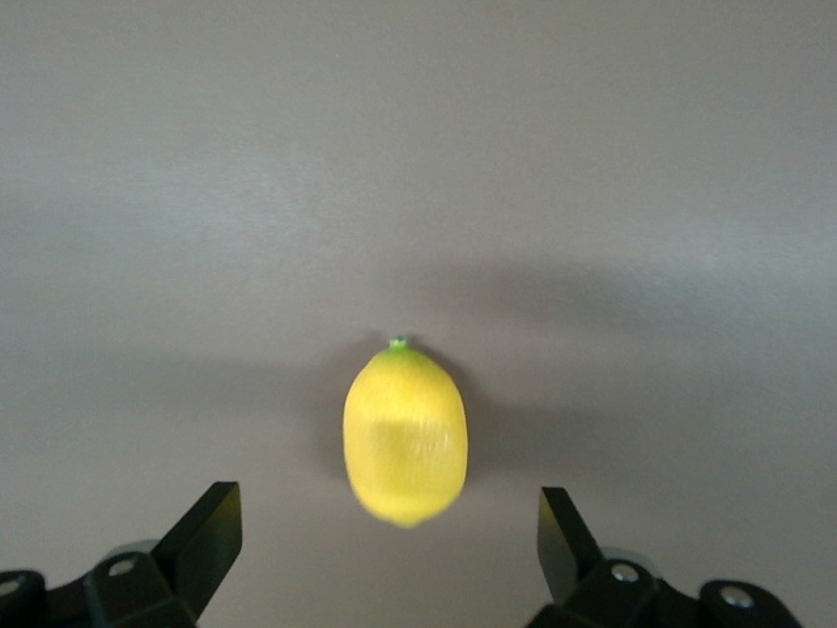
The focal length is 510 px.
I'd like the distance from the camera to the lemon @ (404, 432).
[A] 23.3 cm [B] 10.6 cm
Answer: [A]
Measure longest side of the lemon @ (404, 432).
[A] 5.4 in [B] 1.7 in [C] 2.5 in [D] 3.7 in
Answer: [D]
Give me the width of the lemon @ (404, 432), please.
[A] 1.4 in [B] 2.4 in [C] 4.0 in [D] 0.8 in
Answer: [B]
